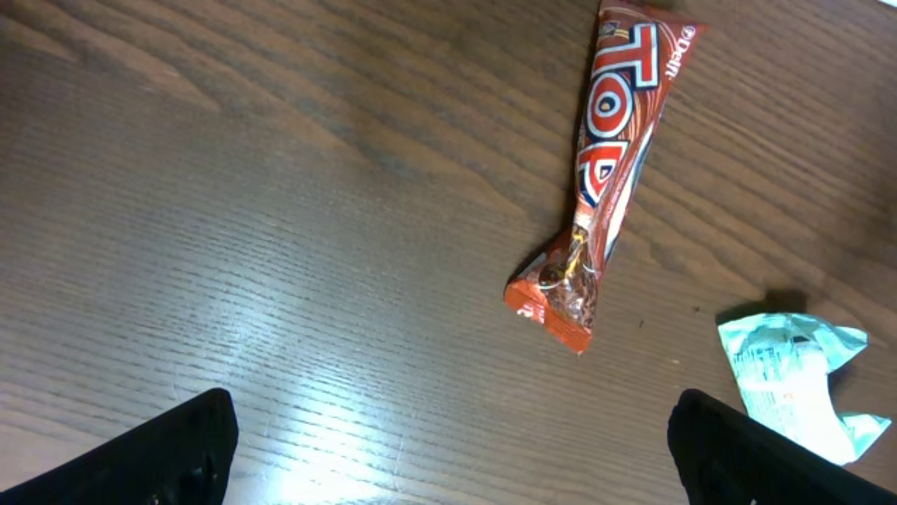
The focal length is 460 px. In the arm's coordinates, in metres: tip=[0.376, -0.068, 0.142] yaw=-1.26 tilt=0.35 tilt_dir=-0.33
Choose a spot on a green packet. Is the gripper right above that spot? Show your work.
Green packet: at (786, 348)
Where the gripper would land: (388, 267)
Gap right in the picture: about 0.226 m
Gap up in the picture: about -0.048 m
Picture right, in the arm's axes = (cos(yaw), sin(yaw)) = (cos(-1.26), sin(-1.26)) = (0.306, -0.952)
Picture up, in the arm's axes = (-sin(yaw), cos(yaw)) = (0.952, 0.306)
Move = gap right * picture right + gap up * picture up = 0.226 * (0.306, -0.952) + (-0.048) * (0.952, 0.306) = (0.023, -0.230) m
New position = tip + move = (0.376, -0.068) + (0.023, -0.230) = (0.399, -0.298) m
Length of the move = sqrt(0.023^2 + (-0.230)^2) = 0.231 m
Lined up (within 0.02 m)? 0.231 >= 0.02, so no
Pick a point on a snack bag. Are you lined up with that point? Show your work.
Snack bag: at (646, 39)
Where the gripper would land: (388, 267)
Gap right in the picture: about 0.120 m
Gap up in the picture: about 0.113 m
Picture right, in the arm's axes = (cos(yaw), sin(yaw)) = (cos(-1.26), sin(-1.26)) = (0.306, -0.952)
Picture up, in the arm's axes = (-sin(yaw), cos(yaw)) = (0.952, 0.306)
Move = gap right * picture right + gap up * picture up = 0.120 * (0.306, -0.952) + 0.113 * (0.952, 0.306) = (0.144, -0.080) m
New position = tip + move = (0.376, -0.068) + (0.144, -0.080) = (0.520, -0.148) m
Length of the move = sqrt(0.144^2 + (-0.080)^2) = 0.165 m
Lined up (within 0.02 m)? 0.165 >= 0.02, so no
